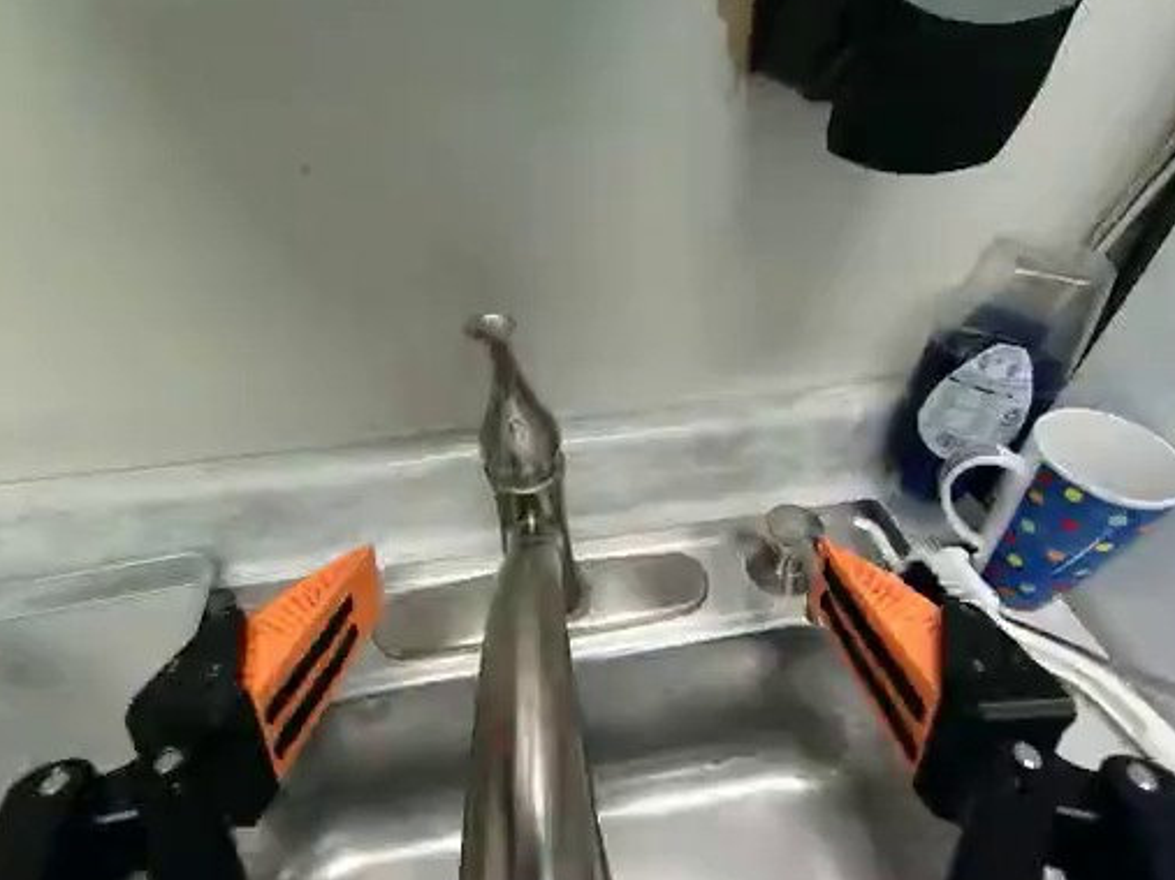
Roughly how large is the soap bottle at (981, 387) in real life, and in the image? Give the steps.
Actual size ~ 21.3 cm
Edge pixels: (920, 500), (1058, 246)
Apparent size = sqrt((1058 - 920)**2 + (500 - 246)**2) = 289 px
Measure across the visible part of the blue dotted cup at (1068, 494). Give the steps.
Actual size ~ 9.5 cm
Edge pixels: (1031, 439), (1111, 558)
Apparent size = sqrt((1111 - 1031)**2 + (558 - 439)**2) = 143 px
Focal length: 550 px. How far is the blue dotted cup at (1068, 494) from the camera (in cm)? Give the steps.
Distance from the camera = focal length * actual size / apparent size = 550 * 9.5 / 143 = 36.5 cm
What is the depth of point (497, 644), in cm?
20.5
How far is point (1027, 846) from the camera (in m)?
0.089
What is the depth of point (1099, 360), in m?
0.396
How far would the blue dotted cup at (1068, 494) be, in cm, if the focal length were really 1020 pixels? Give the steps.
Distance from the camera = focal length * actual size / apparent size = 1020 * 9.5 / 143 = 67.8 cm
